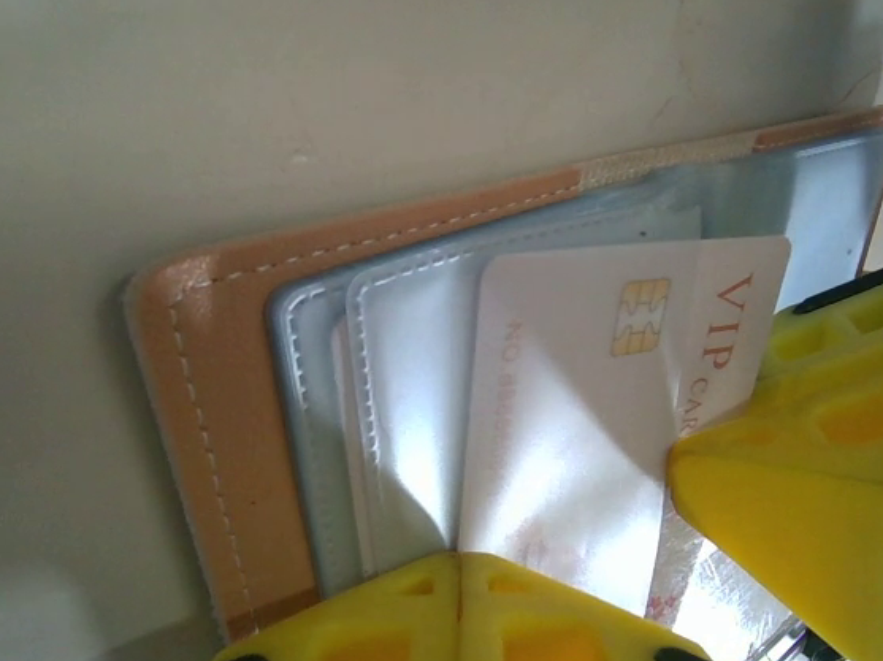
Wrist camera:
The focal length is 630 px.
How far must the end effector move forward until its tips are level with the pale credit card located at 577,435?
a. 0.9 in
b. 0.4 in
b
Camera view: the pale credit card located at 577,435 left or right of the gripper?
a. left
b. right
b
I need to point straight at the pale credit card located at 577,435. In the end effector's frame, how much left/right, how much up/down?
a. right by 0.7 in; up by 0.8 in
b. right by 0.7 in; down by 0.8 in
a
